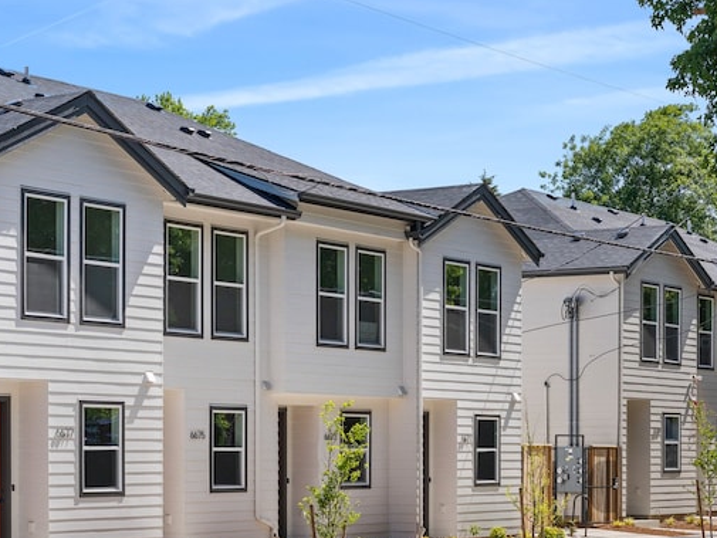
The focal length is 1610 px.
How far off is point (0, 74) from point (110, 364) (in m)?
6.73

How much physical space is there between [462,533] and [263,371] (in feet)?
22.3

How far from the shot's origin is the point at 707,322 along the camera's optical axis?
145 feet

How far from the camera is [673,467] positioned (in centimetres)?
4242

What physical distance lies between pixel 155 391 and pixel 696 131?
162 ft

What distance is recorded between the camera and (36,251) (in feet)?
78.8

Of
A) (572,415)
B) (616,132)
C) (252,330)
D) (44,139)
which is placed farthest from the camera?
(616,132)

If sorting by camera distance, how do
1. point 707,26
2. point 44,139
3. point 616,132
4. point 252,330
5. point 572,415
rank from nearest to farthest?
point 707,26 → point 44,139 → point 252,330 → point 572,415 → point 616,132

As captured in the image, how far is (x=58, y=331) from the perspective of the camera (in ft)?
79.7

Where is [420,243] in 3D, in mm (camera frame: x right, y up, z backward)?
(1247, 511, -32252)

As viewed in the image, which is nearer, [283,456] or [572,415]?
[283,456]

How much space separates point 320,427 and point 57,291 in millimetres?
7681

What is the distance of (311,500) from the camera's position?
24158 mm

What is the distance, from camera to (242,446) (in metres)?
28.5

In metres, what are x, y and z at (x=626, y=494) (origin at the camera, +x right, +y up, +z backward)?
(6.88, -5.79, -41.55)

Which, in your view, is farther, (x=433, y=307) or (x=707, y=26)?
(x=433, y=307)

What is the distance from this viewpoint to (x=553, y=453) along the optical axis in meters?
37.2

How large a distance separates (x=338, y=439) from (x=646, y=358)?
12957 millimetres

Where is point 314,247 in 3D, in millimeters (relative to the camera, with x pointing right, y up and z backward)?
(-820, 397, -30051)

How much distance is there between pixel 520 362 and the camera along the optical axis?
116 ft

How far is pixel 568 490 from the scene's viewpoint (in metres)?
36.2

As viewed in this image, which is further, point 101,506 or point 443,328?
point 443,328

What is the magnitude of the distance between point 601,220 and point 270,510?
2004 cm
